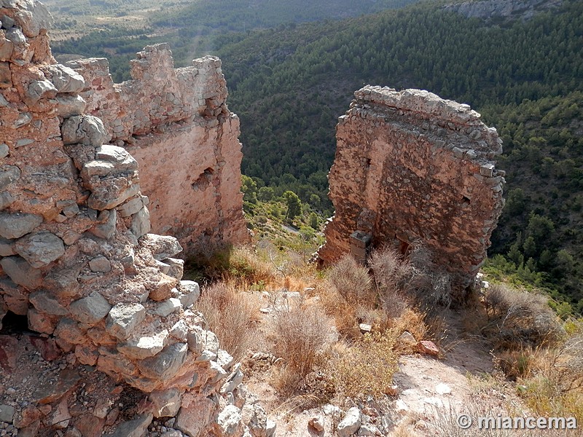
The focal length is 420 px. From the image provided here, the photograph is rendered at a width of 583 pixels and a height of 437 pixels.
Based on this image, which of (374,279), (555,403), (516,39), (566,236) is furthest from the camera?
(516,39)

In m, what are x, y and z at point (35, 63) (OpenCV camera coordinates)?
(-1.37, -0.84, 2.27)

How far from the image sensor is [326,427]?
341 cm

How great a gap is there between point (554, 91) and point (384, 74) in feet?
35.5

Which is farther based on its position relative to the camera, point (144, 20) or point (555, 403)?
point (144, 20)

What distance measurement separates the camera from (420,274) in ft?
19.0

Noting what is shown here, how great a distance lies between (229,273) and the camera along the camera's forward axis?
6191 mm

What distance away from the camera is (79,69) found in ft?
15.3

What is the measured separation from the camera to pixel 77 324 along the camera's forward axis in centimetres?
225

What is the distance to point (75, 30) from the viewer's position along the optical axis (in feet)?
155

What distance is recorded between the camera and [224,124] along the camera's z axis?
21.9 ft

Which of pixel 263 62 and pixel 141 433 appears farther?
pixel 263 62

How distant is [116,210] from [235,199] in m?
4.86

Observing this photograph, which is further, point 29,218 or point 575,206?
point 575,206

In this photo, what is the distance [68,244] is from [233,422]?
57.0 inches

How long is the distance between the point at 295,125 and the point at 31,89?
23.3m

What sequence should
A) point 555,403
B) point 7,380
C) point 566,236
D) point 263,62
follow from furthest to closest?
point 263,62
point 566,236
point 555,403
point 7,380

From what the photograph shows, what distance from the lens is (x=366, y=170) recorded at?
23.2 ft

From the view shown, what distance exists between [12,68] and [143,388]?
1774 millimetres

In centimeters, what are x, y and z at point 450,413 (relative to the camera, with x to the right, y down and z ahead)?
(119, 145, 315)

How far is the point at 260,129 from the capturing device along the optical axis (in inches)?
965

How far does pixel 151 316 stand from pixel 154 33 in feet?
184

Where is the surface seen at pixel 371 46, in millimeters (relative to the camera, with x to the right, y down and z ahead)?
(5543, -11972, 29422)
